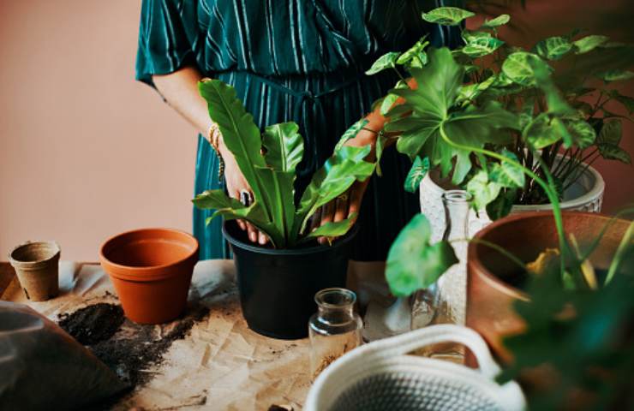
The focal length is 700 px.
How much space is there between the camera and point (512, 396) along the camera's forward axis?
67 cm

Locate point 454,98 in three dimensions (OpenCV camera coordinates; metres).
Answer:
(0.17, -0.13, 0.84)

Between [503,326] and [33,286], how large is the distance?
89cm

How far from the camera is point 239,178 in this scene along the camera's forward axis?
136 centimetres

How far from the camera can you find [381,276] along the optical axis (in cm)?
132

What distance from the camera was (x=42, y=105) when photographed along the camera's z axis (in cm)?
254

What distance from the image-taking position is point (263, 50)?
1.48 meters

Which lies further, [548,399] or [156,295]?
[156,295]

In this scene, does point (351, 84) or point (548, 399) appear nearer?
point (548, 399)

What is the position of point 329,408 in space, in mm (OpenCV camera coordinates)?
(12, 202, 690)

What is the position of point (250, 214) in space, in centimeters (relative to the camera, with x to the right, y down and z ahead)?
(-10, 1, 109)

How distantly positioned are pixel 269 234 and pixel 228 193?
0.37m

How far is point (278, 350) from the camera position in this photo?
1.13 metres

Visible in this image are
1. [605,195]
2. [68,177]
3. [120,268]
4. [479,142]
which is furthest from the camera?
[68,177]

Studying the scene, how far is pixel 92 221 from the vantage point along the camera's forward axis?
274 centimetres

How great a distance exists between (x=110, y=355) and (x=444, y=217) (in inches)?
22.4

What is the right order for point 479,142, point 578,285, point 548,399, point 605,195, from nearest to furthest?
point 548,399, point 578,285, point 479,142, point 605,195

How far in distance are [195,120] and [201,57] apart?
17 centimetres

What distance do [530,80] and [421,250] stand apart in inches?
13.1

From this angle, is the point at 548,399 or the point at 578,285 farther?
the point at 578,285

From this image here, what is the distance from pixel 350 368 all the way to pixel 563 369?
390mm

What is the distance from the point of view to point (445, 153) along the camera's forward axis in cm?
89

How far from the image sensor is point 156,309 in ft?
3.90
